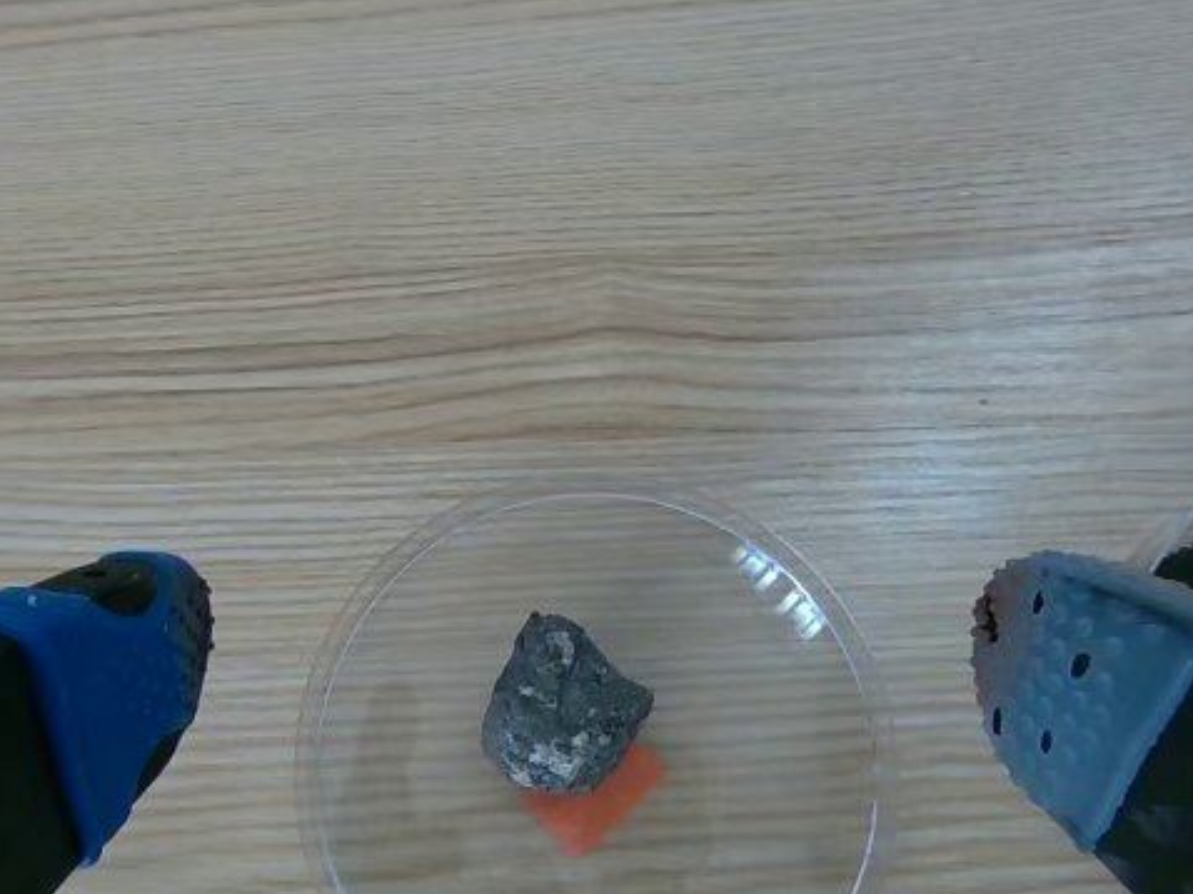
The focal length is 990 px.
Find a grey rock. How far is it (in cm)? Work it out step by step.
Location: (565, 715)
Opposite edges: (517, 785), (598, 650)
Apparent size = √((598 − 517)² + (785 − 650)²) = 157 px
Physical size ≈ 2.5 cm
Distance = focal length × physical size ÷ apparent size = 990 × 2.5 ÷ 157 = 15.8 cm
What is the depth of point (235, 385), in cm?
19.0
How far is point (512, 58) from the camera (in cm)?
19.9
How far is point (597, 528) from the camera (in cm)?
17.5
